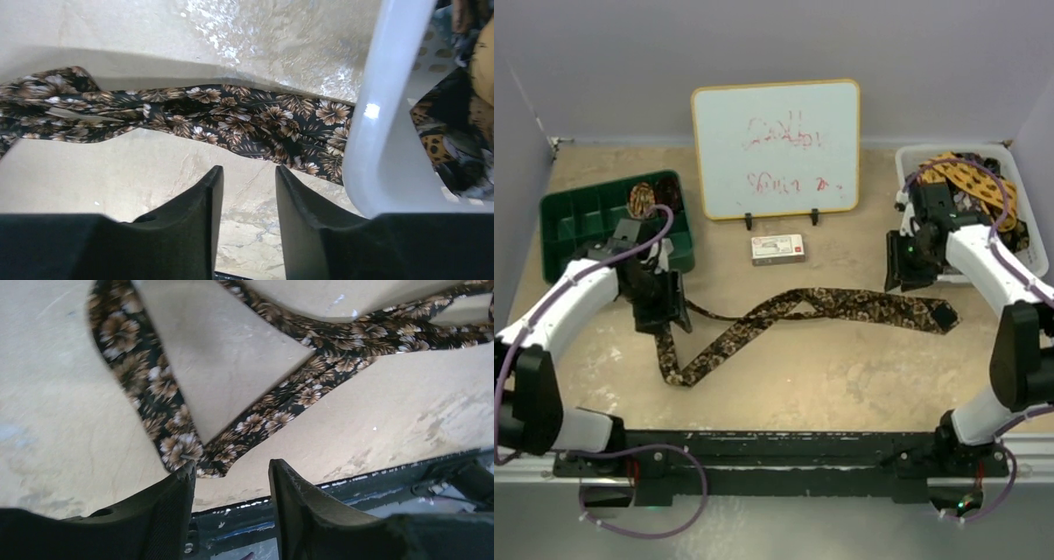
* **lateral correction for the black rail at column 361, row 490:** 0.189m to the right
